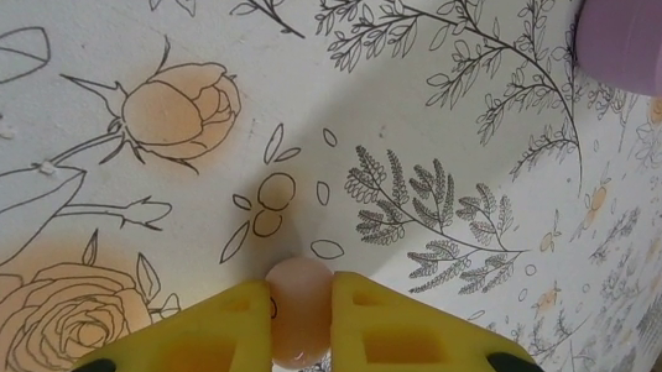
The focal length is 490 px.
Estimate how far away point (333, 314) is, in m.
0.076
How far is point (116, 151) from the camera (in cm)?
7.0
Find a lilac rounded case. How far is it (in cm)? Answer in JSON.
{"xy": [636, 29], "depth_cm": 12.9}
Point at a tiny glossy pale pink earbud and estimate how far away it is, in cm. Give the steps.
Pixel: (300, 309)
Edges: (300, 257), (300, 368)
Size in pixels = 368 - 257 = 111 px
Physical size ≈ 2.0 cm
Depth = focal length · physical size / size in pixels = 490 · 2.0 / 111 = 8.8 cm
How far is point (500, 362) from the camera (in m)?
0.061
